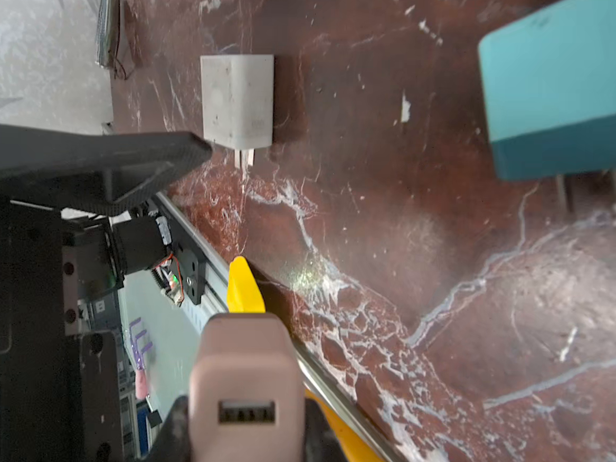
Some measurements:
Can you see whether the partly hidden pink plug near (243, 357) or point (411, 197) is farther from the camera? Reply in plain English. Comparing the partly hidden pink plug near (243, 357) with point (411, 197), the object at greater depth is point (411, 197).
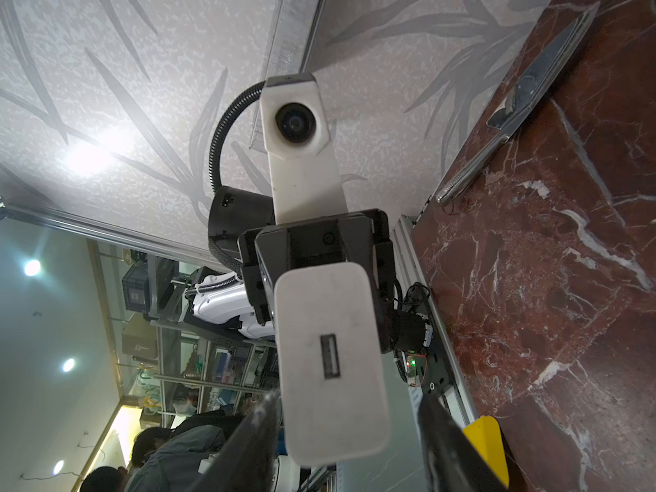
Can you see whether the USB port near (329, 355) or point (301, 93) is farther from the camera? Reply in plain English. Comparing the USB port near (329, 355) with point (301, 93), the object at greater depth is point (301, 93).
